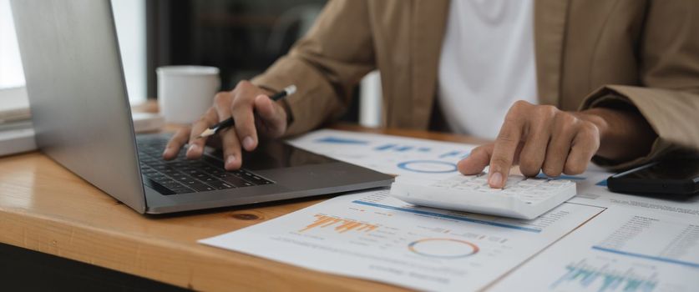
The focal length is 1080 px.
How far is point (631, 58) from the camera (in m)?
1.480
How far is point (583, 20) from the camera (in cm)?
148.2
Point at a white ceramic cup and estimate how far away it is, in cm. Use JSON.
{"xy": [186, 92], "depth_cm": 157.9}
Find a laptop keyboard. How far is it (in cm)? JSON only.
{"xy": [187, 171], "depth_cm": 114.4}
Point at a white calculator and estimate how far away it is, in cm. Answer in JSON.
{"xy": [486, 196], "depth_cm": 98.8}
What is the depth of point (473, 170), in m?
1.118
